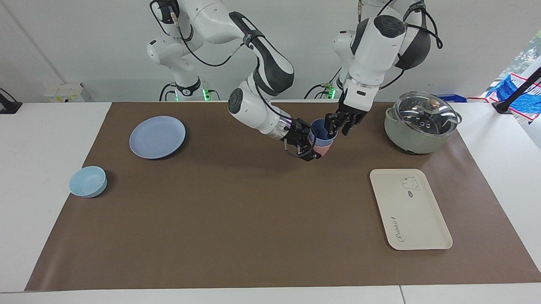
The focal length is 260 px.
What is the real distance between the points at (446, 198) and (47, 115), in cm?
170.8
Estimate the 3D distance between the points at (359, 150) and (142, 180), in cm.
87.0
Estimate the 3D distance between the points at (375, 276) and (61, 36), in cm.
207.1
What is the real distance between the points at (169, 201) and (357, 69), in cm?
75.8
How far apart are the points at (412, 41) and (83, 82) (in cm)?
208.9
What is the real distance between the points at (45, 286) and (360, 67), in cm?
107.2
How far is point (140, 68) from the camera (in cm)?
177.2
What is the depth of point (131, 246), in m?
0.84
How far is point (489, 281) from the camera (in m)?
0.81
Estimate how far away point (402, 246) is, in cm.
85.5
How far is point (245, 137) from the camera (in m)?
1.12
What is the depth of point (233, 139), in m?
1.11
